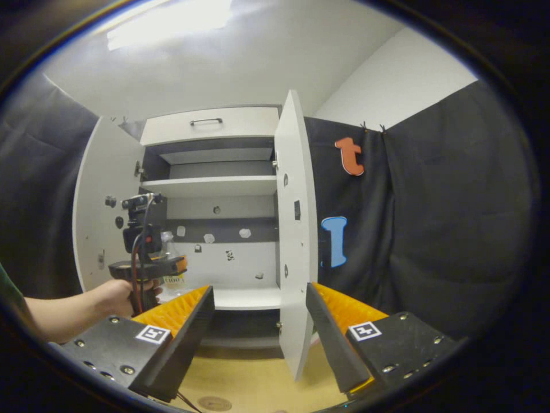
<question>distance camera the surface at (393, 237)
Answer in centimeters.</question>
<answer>Around 96.7 centimeters.</answer>
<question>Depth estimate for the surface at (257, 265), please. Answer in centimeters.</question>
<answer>It's about 76.0 centimeters away.</answer>
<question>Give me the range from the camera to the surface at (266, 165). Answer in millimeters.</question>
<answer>The camera is 842 millimeters from the surface at (266, 165).</answer>
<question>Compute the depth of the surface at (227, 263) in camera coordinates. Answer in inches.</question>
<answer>Close to 29.1 inches.</answer>
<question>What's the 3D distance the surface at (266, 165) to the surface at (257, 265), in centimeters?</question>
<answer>I'd say 52.0 centimeters.</answer>
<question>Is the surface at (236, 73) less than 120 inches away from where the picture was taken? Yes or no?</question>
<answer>Yes.</answer>
